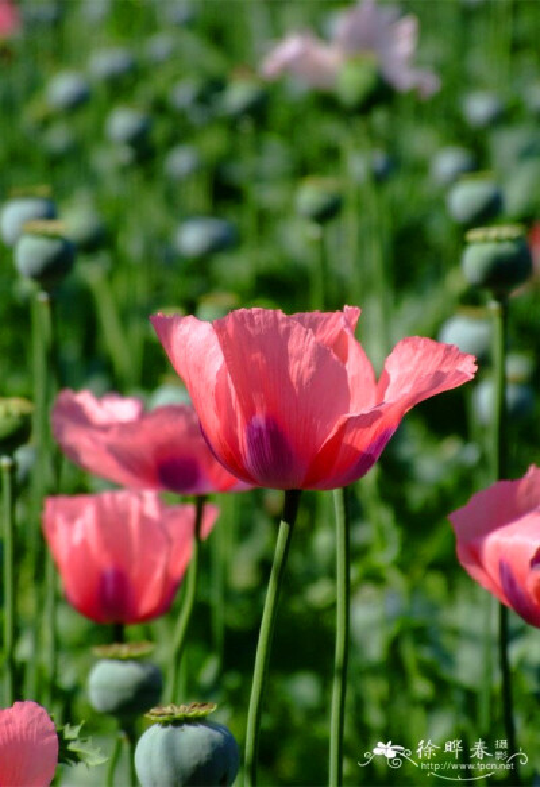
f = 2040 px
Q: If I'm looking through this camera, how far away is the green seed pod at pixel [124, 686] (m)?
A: 0.829
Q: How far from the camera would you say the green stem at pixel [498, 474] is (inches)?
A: 35.2
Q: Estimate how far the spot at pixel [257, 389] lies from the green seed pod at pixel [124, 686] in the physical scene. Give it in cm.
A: 17.2
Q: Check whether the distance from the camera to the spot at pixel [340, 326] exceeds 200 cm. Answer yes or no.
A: No.
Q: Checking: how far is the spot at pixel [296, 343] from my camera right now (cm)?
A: 71.0
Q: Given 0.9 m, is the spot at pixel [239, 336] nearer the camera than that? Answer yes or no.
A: Yes.
